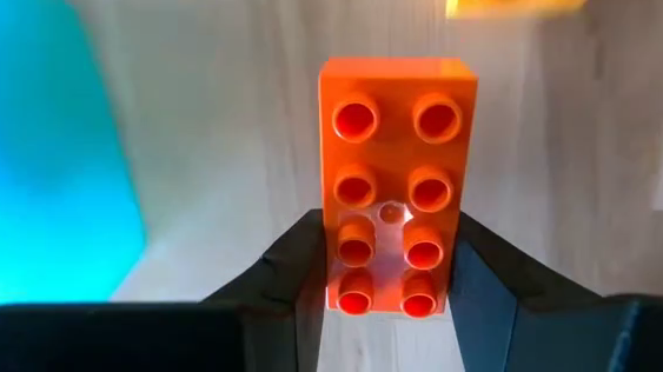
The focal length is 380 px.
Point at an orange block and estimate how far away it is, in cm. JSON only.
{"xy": [396, 101], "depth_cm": 7.6}
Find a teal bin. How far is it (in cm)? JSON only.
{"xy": [58, 241], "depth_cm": 11.0}
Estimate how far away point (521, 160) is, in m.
0.127
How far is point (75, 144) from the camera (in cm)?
12.1
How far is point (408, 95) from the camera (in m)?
0.075
